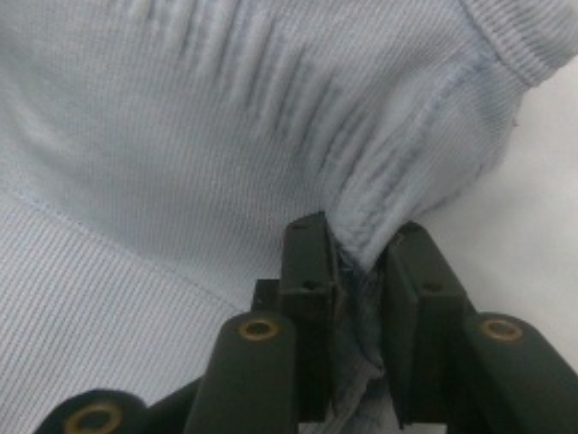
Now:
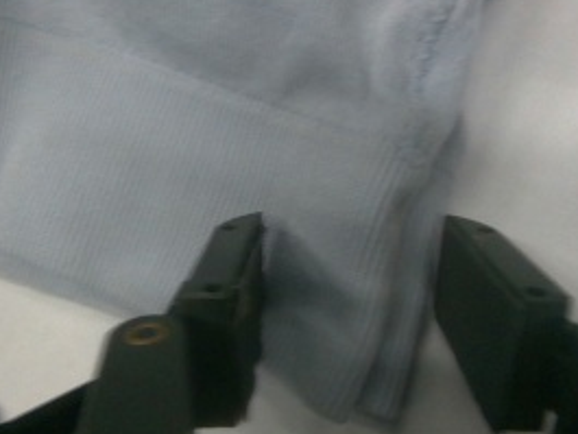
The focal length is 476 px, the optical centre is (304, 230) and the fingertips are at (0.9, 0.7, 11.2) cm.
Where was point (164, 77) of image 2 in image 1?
[70, 190]
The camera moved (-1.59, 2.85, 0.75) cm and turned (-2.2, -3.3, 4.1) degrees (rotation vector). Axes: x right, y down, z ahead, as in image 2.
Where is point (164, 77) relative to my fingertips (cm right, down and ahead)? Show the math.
Match in image 1: (70, 190)
Lens distortion: small
Corrected for the turn = (70, 190) rotated by (2.2, 3.3, -4.1) degrees = (100, 188)
Disparity in y = 188 - 77 = 111 px
Pixels from centre = 188 - 230 = -42 px
Depth = (focal length · move down - pixels from centre · move ahead) / disparity = (476 · 2.85 - (-42) · 0.75) / 111 = (1356.6 - (-31.5)) / 111 = 1388.1 / 111 = 12.5 cm
Right of the camera = (x - centre x) · depth / focal length = (164 - 304) · 12.5 / 476 = -3.7 cm
Down from the camera = (y - centre y) · depth / focal length = (77 - 230) · 12.5 / 476 = -4.0 cm
Offset = (right, down, depth) - fingertips = (-3.7, -4.0, 12.5) - (0.9, 0.7, 11.2) = (-4.6, -4.7, 1.3) cm
Is that point where the fingertips would close? no
